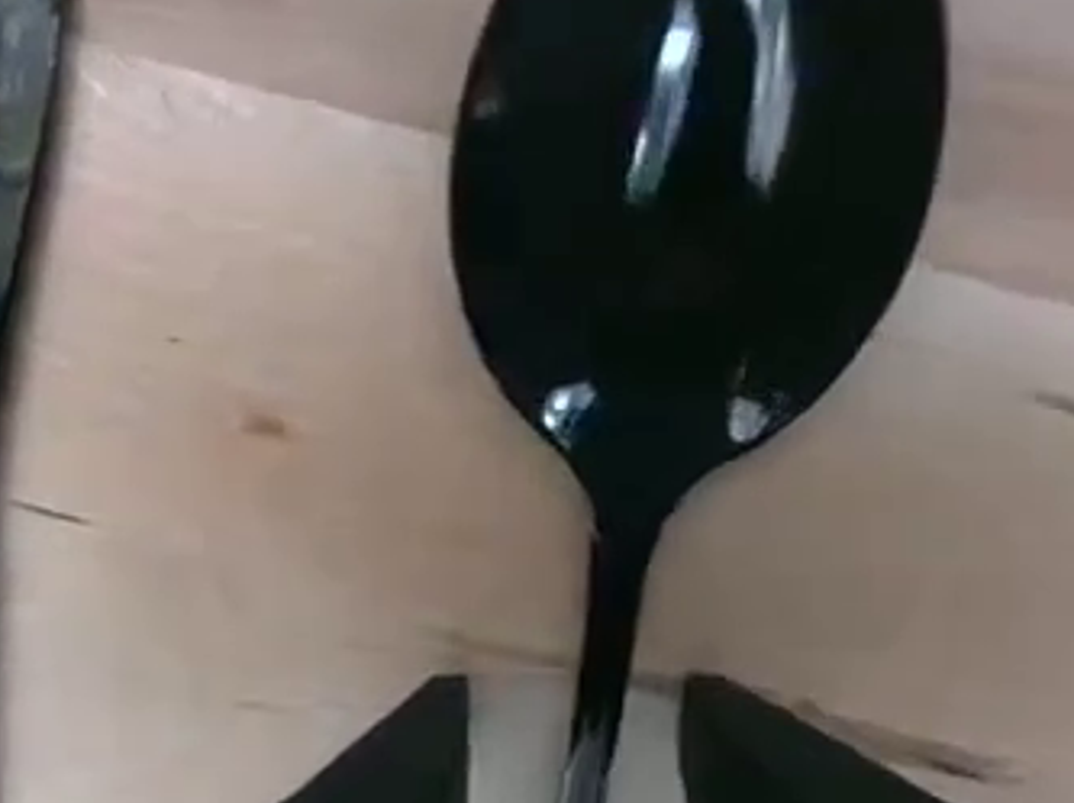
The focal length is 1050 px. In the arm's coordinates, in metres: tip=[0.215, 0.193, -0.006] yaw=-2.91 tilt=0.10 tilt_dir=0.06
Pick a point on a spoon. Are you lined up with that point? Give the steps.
Spoon: at (707, 79)
Where the gripper would land: (575, 694)
Error right in the image ≈ 0.009 m
Error up in the image ≈ 0.061 m
Image right, in the arm's axes = (cos(yaw), sin(yaw)) = (cos(-2.91), sin(-2.91)) = (-0.973, -0.230)
Image up, in the arm's axes = (-sin(yaw), cos(yaw)) = (0.230, -0.973)
Move = error right × image right + error up × image up = 0.009 × (-0.973, -0.230) + 0.061 × (0.230, -0.973) = (0.005, -0.061) m
Goal = tip + move = (0.215, 0.193) + (0.005, -0.061) = (0.220, 0.132) m
Length of the move = √(0.005² + (-0.061)²) = 0.061 m
Lined up (within 0.02 m)? 0.061 ≥ 0.02, so no
